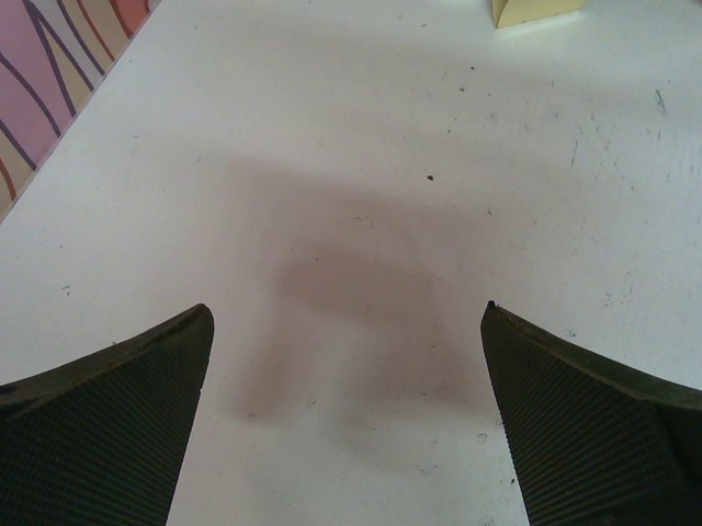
Judging by eye, the spot at (486, 190) is 21.2 cm from the camera.
Seen from the camera, the spot at (337, 129) lies at a depth of 23.2 cm.
The spot at (127, 396) and the spot at (337, 129) sit about 17.7 cm from each other.
The picture puts the spot at (127, 396) at a depth of 9.2 cm.
The spot at (395, 402) lies at a distance from the spot at (176, 67) of about 23.1 cm.
